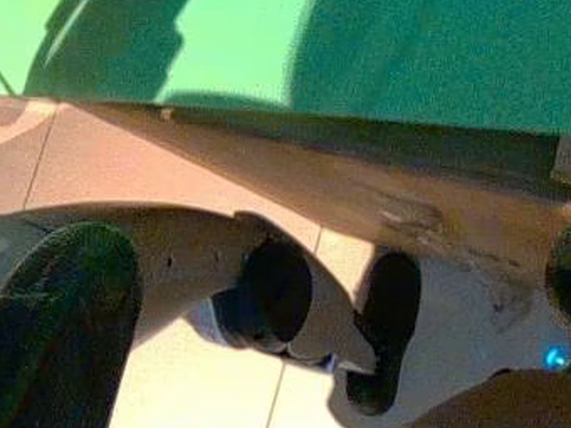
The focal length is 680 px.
range pixel <32, 314> to pixel <546, 83> (cm)	20.7
real distance pixel <373, 101> to pixel <62, 299> (cm)	20.6
depth to pixel <32, 314> (cm)	7.5
farther of pixel <62, 299> and pixel <4, 141>	pixel <4, 141>
